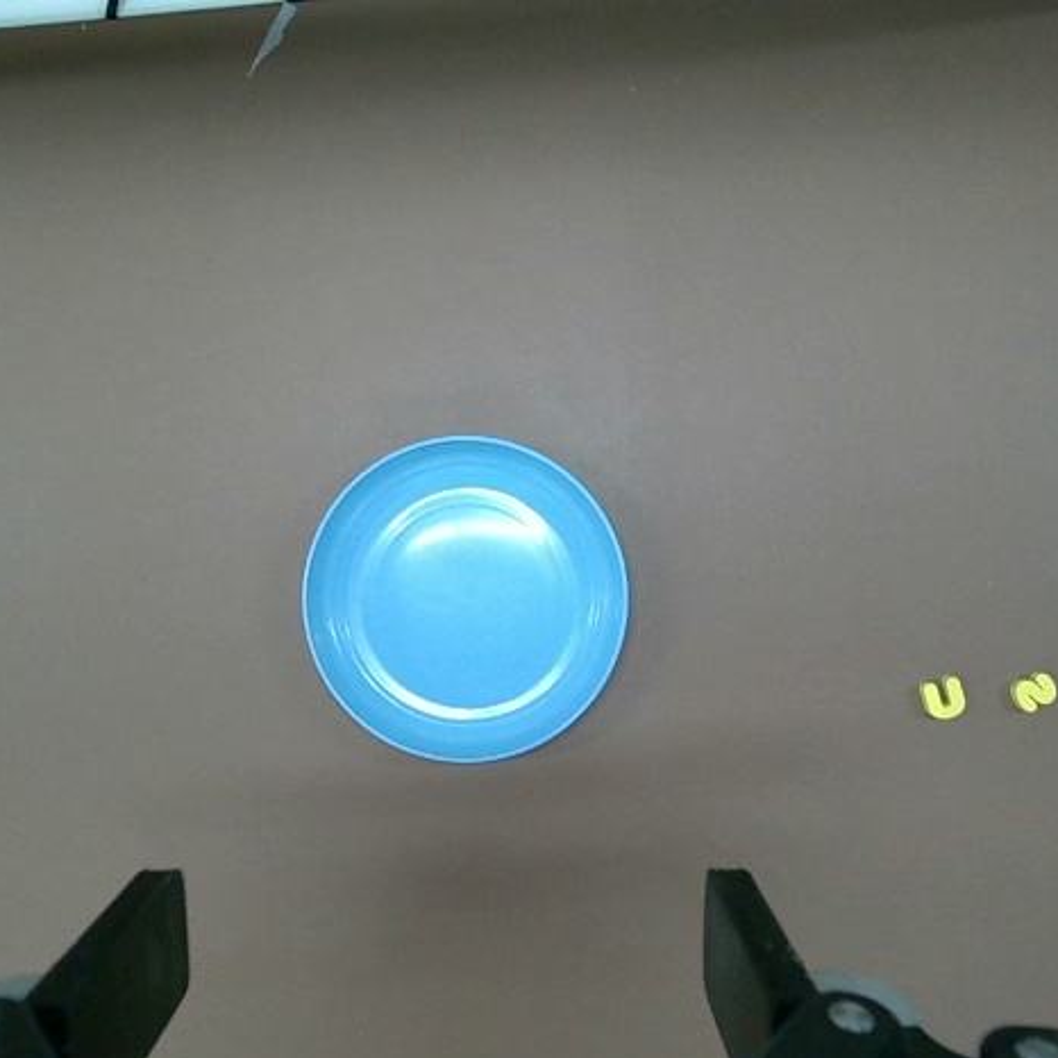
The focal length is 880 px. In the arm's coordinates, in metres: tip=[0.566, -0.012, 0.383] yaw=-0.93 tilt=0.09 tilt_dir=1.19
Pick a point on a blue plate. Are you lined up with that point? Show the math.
Blue plate: pixel (464, 566)
Going straight down, the gripper lands at: (517, 645)
Gap right in the picture ≈ -0.032 m
Gap up in the picture ≈ 0.050 m
Picture right, in the arm's axes = (cos(yaw), sin(yaw)) = (cos(-0.93), sin(-0.93)) = (0.598, -0.802)
Picture up, in the arm's axes = (-sin(yaw), cos(yaw)) = (0.802, 0.598)
Move = gap right × picture right + gap up × picture up = -0.032 × (0.598, -0.802) + 0.050 × (0.802, 0.598) = (0.021, 0.056) m
Goal = tip + move = (0.566, -0.012) + (0.021, 0.056) = (0.587, 0.044) m
Distance to move = √(0.021² + 0.056²) = 0.060 m
Lined up (within 0.02 m)? 0.060 ≥ 0.02, so no
